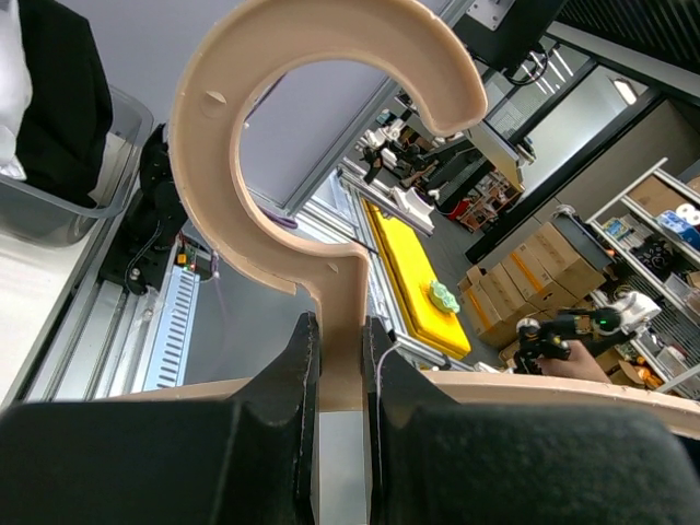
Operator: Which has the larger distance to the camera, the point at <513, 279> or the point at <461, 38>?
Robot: the point at <513, 279>
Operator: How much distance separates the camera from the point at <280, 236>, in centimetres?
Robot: 11.5 centimetres
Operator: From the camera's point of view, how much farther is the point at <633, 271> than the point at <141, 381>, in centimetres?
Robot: 348.3 centimetres
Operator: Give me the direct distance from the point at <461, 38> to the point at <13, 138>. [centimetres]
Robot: 80.8 centimetres
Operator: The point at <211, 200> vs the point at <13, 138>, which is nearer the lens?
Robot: the point at <211, 200>
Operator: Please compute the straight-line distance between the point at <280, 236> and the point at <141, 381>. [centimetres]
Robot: 39.9 centimetres
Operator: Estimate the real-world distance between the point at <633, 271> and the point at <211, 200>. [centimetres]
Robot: 464.6 centimetres
